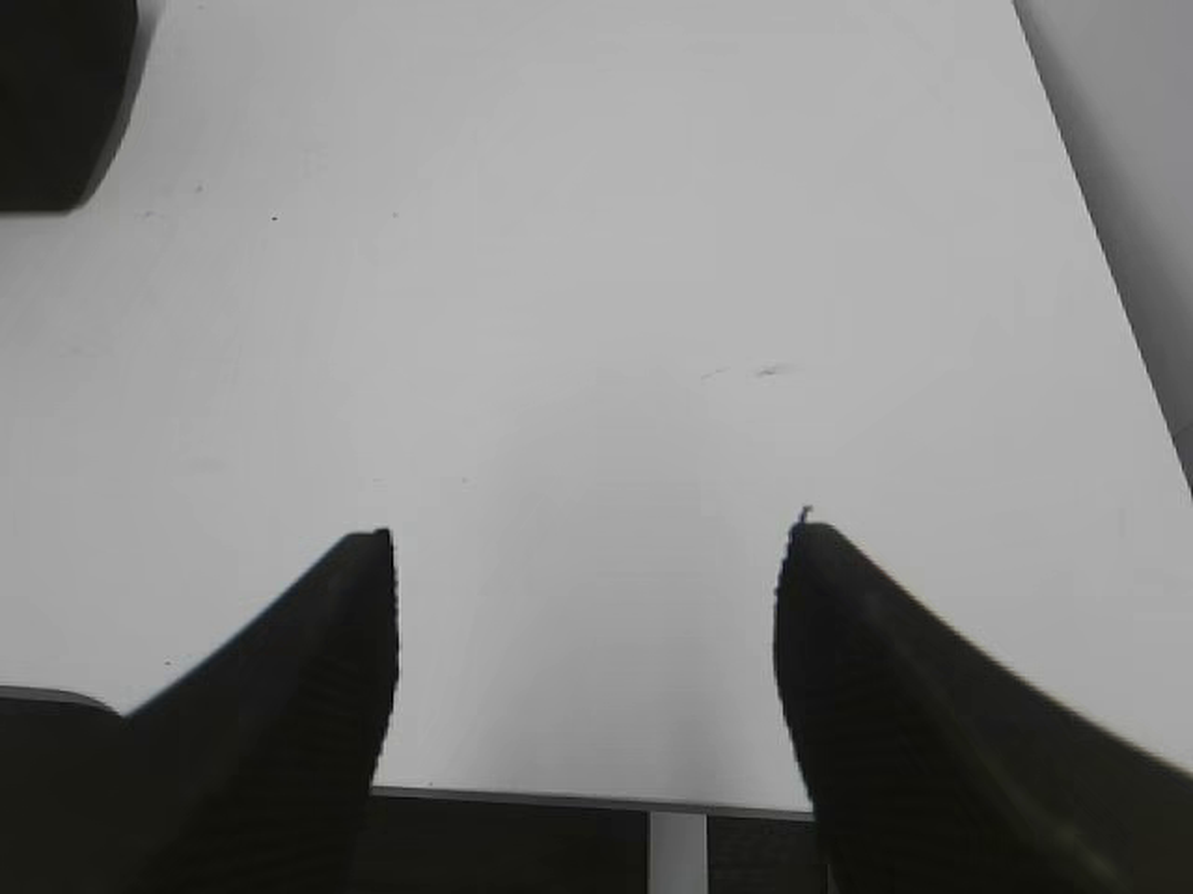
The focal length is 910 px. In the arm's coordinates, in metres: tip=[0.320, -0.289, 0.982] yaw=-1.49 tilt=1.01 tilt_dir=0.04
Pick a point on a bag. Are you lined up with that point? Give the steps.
Bag: pixel (58, 92)
Going straight down, the gripper lands at: (540, 829)
Gap right in the image ≈ -0.210 m
Gap up in the image ≈ 0.287 m
Image right, in the arm's axes = (cos(yaw), sin(yaw)) = (cos(-1.49), sin(-1.49)) = (0.081, -0.997)
Image up, in the arm's axes = (-sin(yaw), cos(yaw)) = (0.997, 0.081)
Move = gap right * image right + gap up * image up = -0.210 * (0.081, -0.997) + 0.287 * (0.997, 0.081) = (0.269, 0.233) m
Goal = tip + move = (0.320, -0.289) + (0.269, 0.233) = (0.589, -0.056) m
Length of the move = sqrt(0.269^2 + 0.233^2) = 0.356 m
Lined up (within 0.02 m)? 0.356 >= 0.02, so no
